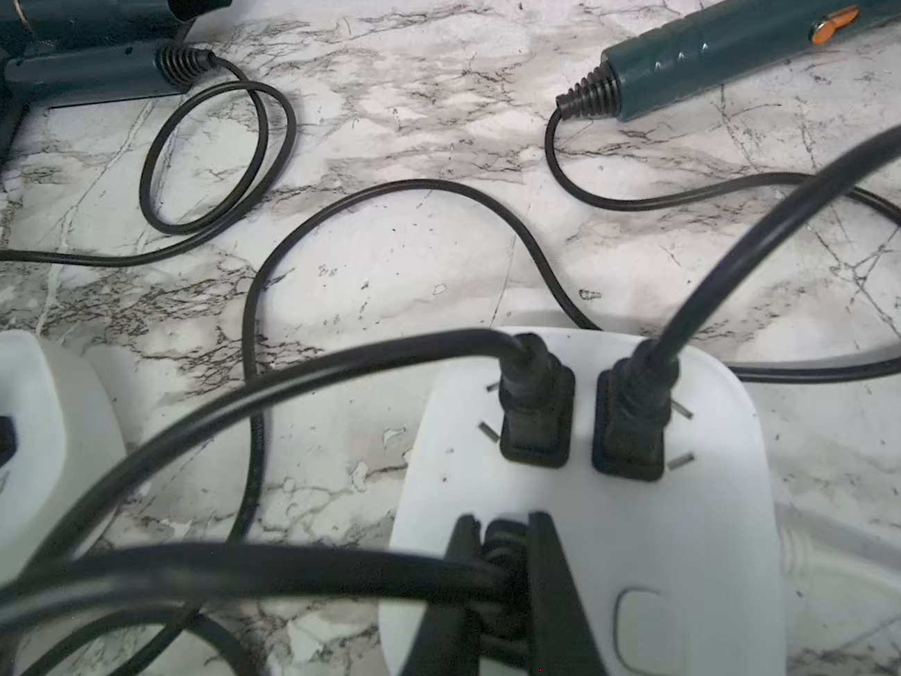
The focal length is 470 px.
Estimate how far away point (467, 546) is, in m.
0.08
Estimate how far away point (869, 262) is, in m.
0.16
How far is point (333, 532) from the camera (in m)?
0.14
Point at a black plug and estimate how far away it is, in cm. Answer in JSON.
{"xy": [626, 446], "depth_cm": 10.3}
